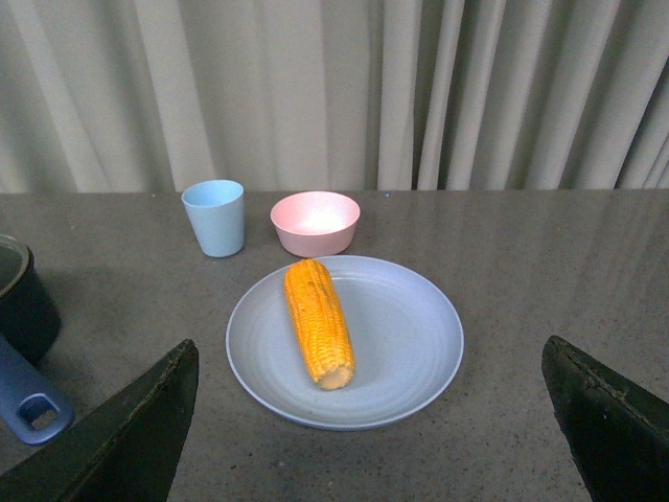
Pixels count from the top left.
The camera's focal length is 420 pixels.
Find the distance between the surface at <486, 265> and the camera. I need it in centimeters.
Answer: 52.4 cm
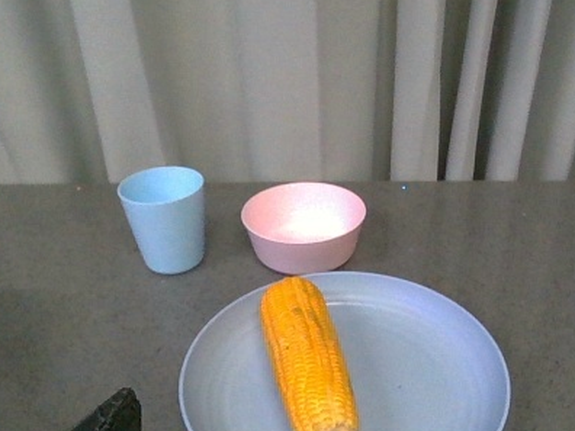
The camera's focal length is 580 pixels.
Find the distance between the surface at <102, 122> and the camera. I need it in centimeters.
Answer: 69.6 cm
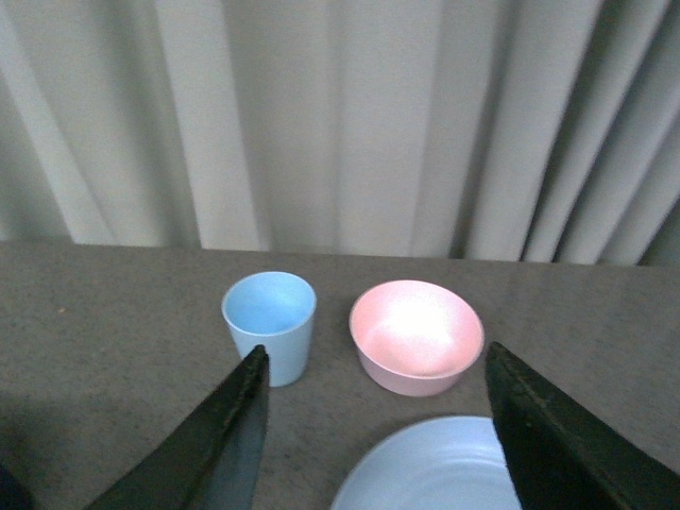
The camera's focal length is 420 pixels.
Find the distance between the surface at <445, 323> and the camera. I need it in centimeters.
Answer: 41.5 cm
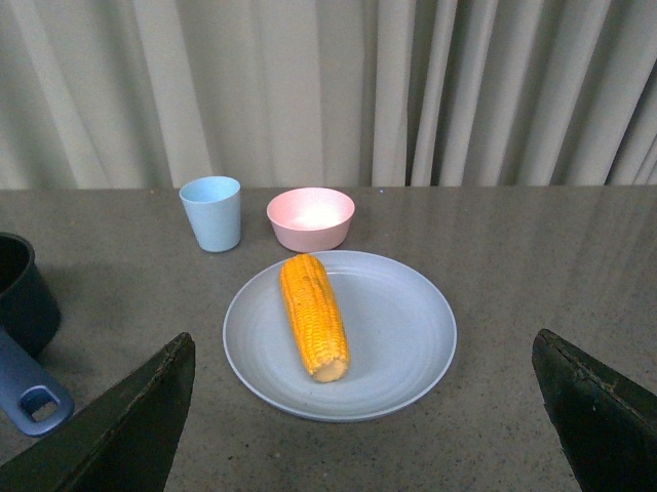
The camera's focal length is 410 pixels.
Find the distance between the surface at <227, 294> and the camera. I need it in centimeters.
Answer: 47.2 cm
